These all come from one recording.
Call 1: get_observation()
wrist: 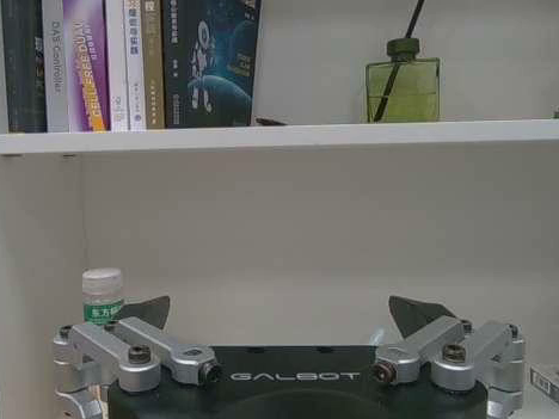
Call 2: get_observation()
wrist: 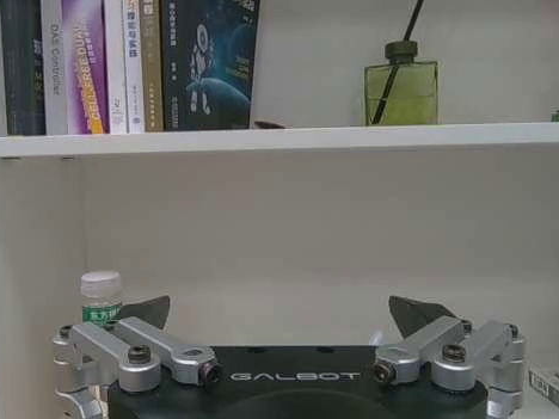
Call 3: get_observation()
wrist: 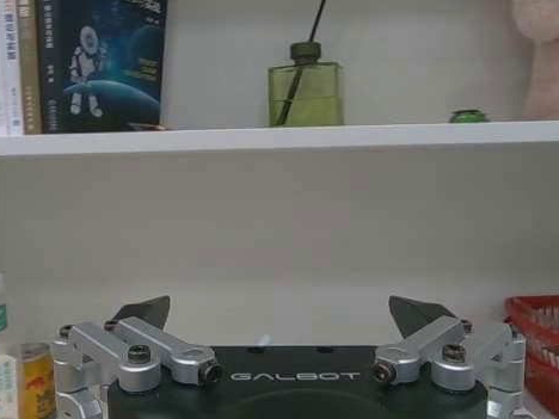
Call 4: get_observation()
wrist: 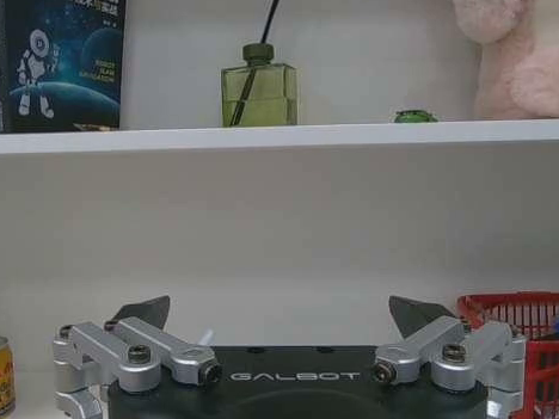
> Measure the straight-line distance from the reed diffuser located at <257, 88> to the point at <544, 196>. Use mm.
They're about 24 millimeters apart.
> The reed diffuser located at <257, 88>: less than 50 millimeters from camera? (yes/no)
Yes.
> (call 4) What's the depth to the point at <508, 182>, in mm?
38 millimeters.
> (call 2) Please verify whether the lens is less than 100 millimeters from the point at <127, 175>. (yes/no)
No.
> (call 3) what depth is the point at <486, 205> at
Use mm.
Approximately 37 millimeters.
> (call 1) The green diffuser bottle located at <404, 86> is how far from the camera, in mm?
It's 182 millimeters away.
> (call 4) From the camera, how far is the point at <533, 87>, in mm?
Its depth is about 28 millimeters.
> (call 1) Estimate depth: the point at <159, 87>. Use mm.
About 141 millimeters from the camera.
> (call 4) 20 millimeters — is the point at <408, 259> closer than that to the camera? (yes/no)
No.
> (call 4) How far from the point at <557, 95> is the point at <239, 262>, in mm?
I'd say 25 millimeters.
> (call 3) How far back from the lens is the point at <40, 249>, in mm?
Looks like 38 millimeters.
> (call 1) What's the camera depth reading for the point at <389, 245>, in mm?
Looks like 209 millimeters.
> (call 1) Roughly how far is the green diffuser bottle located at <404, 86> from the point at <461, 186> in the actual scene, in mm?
Best guess: 54 millimeters.
